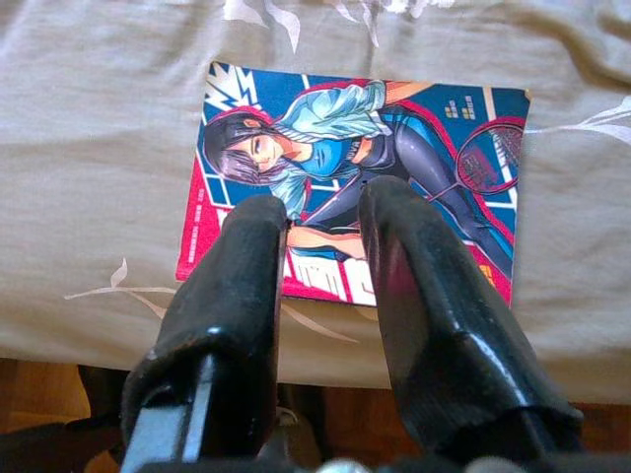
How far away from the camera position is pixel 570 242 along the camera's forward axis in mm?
248

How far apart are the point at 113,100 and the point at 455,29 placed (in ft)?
0.773

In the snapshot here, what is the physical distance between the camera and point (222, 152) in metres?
0.255

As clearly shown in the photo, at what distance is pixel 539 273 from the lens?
0.815 ft

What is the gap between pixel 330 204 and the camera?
248 mm

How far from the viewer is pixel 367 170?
0.250m

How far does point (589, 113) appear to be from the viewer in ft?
0.832

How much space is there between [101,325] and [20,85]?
17.4 cm

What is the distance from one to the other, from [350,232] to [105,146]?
17.2cm

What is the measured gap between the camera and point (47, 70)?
0.268 meters

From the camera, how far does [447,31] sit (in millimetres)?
263

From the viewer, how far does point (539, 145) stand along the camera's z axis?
9.94 inches

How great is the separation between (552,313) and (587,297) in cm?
2.5

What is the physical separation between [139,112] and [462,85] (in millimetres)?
215

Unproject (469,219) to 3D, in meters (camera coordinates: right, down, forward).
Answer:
(0.098, -0.008, 0.243)

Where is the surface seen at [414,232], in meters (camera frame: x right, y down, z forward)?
(0.018, 0.000, 0.069)

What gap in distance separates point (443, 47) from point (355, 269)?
16.0cm

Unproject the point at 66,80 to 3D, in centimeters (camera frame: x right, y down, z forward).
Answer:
(-16.8, -10.4, 26.7)
